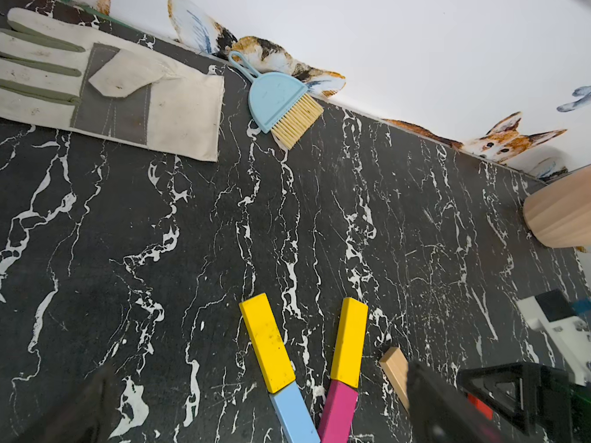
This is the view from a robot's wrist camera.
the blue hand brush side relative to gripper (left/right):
right
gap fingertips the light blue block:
25.4 cm
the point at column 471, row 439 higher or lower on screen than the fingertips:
lower
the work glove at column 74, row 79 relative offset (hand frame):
left 21.2 cm, up 6.2 cm and forward 29.8 cm
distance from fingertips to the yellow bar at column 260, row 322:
22.8 cm
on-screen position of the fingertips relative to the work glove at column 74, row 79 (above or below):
below
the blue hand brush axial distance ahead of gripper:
39.4 cm
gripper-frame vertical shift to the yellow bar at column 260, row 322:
down 15.3 cm
